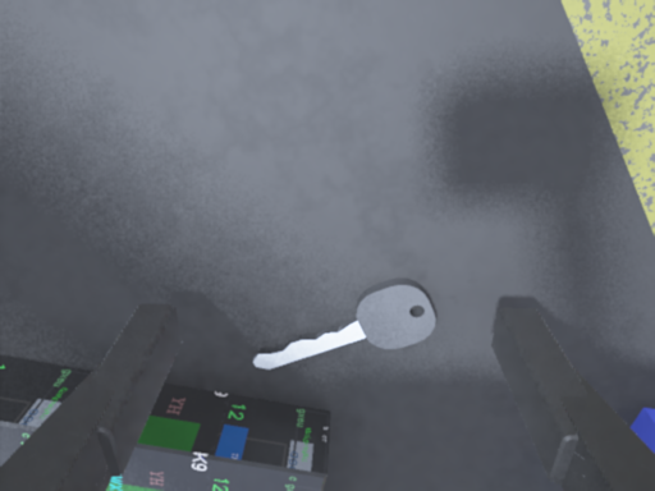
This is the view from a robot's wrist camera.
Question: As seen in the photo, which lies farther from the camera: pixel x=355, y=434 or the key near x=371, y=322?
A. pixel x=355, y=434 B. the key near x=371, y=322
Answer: A.

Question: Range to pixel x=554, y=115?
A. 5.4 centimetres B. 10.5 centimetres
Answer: B.

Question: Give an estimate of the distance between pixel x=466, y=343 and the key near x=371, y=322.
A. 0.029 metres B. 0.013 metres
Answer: A.

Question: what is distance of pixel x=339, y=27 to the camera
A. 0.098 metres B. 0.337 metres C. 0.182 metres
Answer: A.

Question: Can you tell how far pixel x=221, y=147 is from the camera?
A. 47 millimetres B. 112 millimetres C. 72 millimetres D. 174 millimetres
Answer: B.

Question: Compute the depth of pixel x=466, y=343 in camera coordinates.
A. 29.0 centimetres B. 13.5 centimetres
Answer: B.

